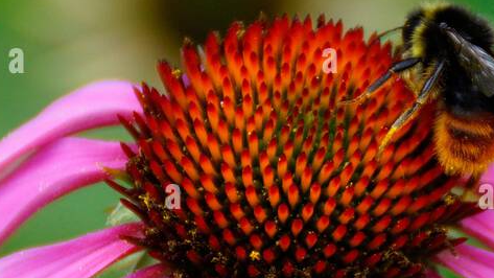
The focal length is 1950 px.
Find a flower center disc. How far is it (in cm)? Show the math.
Position in the image: (286, 172)
Edge pixels: (137, 115), (449, 240)
Apparent size = sqrt((449 - 137)^2 + (240 - 115)^2) = 336 px
Actual size ≈ 3.1 cm
Distance = focal length * actual size / apparent size = 1950 * 3.1 / 336 = 18.0 cm
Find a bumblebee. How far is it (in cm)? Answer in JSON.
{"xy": [459, 84], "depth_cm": 18.1}
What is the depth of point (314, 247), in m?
0.18
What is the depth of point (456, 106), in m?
0.18
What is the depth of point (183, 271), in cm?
17.9
